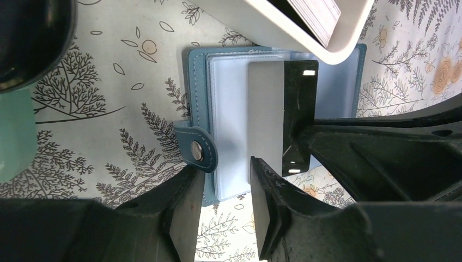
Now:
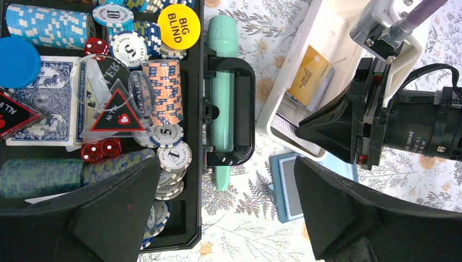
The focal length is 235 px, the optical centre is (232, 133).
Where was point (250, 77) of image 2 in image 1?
out of view
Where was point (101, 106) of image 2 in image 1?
out of view
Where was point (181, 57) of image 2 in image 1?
out of view
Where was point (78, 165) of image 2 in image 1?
out of view
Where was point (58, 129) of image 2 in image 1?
out of view
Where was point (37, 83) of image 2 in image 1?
out of view
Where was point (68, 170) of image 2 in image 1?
out of view
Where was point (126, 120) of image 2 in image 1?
out of view
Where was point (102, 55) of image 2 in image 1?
out of view
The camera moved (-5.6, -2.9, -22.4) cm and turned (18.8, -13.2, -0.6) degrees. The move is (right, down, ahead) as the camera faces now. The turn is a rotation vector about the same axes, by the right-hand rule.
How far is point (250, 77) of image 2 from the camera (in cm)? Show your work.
In image 1: out of view, so can't triangulate
Estimated depth ≈ 29.9 cm
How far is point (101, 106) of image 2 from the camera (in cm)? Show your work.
In image 1: out of view, so can't triangulate
Estimated depth ≈ 24.0 cm
